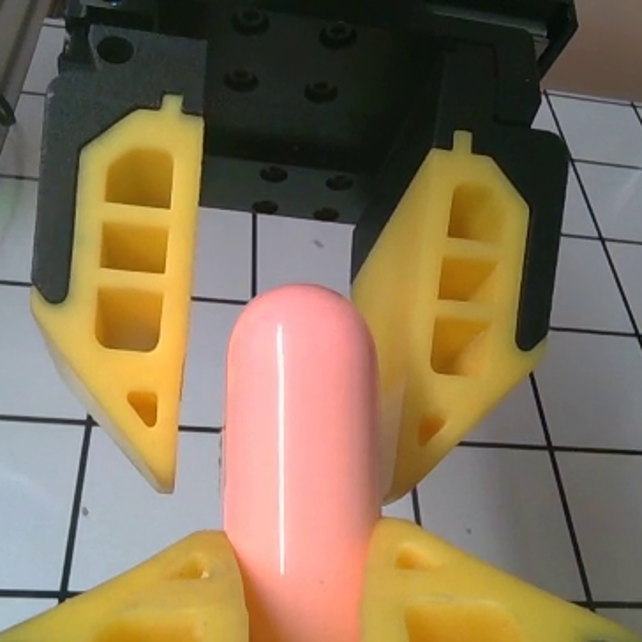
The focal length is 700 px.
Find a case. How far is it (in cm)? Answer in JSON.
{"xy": [288, 415], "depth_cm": 8.8}
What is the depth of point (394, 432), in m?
0.120
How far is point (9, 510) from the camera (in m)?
0.382
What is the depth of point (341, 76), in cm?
13.8
